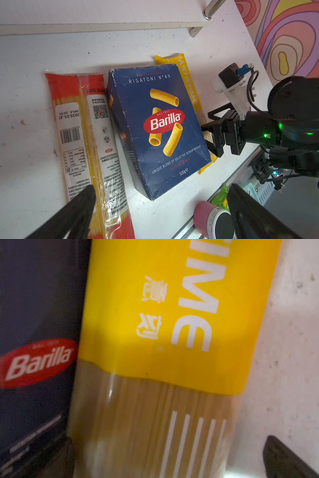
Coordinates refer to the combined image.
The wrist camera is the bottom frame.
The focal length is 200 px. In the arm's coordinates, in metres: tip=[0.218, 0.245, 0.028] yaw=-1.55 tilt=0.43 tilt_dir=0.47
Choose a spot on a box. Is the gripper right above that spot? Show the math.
Box: at (15, 311)
Spot straight below the gripper: (163, 447)
Error right in the image ≈ -0.042 m
Error up in the image ≈ 0.060 m
Image right, in the arm's axes = (cos(yaw), sin(yaw)) = (cos(-1.55), sin(-1.55)) = (0.021, -1.000)
Image up, in the arm's axes = (-sin(yaw), cos(yaw)) = (1.000, 0.021)
Move = error right × image right + error up × image up = -0.042 × (0.021, -1.000) + 0.060 × (1.000, 0.021) = (0.059, 0.043) m
New position = tip + move = (0.218, 0.245) + (0.059, 0.043) = (0.277, 0.288) m
Length of the move = √(0.059² + 0.043²) = 0.073 m
Lined up (within 0.02 m)? 0.073 ≥ 0.02, so no
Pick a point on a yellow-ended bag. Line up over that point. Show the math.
Yellow-ended bag: at (170, 279)
Spot straight below the gripper: (163, 447)
Error right in the image ≈ 0.004 m
Error up in the image ≈ 0.071 m
Image right, in the arm's axes = (cos(yaw), sin(yaw)) = (cos(-1.55), sin(-1.55)) = (0.021, -1.000)
Image up, in the arm's axes = (-sin(yaw), cos(yaw)) = (1.000, 0.021)
Move = error right × image right + error up × image up = 0.004 × (0.021, -1.000) + 0.071 × (1.000, 0.021) = (0.071, -0.003) m
New position = tip + move = (0.218, 0.245) + (0.071, -0.003) = (0.289, 0.242) m
Length of the move = √(0.071² + (-0.003)²) = 0.071 m
Lined up already (within 0.02 m)? 0.071 ≥ 0.02, so no
